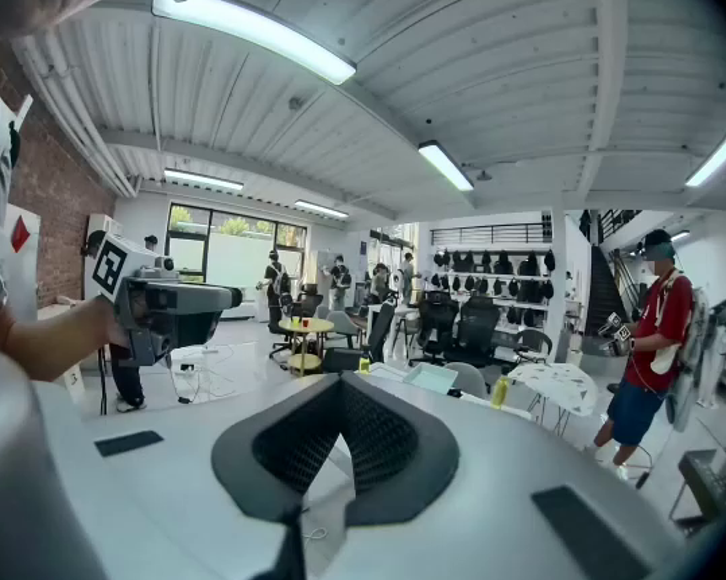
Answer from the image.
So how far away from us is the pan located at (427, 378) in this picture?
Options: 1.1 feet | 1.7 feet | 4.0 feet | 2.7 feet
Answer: 2.7 feet
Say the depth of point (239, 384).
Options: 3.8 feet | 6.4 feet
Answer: 6.4 feet
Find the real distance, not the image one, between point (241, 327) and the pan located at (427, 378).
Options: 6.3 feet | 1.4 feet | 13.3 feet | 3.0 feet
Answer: 13.3 feet
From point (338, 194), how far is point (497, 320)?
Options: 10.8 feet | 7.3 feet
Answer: 10.8 feet
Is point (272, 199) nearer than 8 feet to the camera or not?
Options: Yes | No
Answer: No
